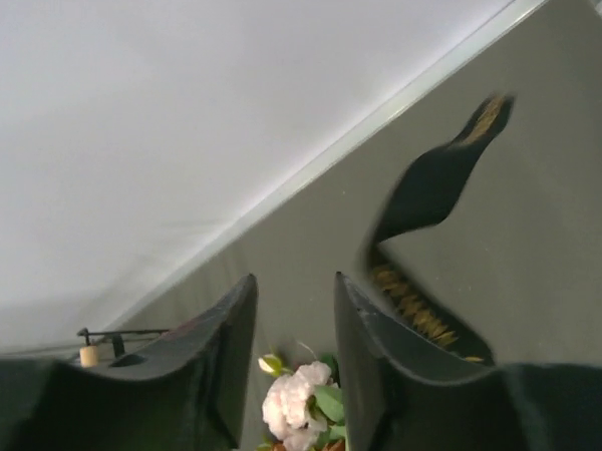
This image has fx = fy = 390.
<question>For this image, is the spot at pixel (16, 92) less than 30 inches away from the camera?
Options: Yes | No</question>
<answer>Yes</answer>
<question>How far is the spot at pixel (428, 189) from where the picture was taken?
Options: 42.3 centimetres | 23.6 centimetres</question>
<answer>42.3 centimetres</answer>
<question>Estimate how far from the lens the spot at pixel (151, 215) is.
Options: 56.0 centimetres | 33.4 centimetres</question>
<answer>56.0 centimetres</answer>
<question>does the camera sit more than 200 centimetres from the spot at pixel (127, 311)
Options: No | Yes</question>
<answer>No</answer>
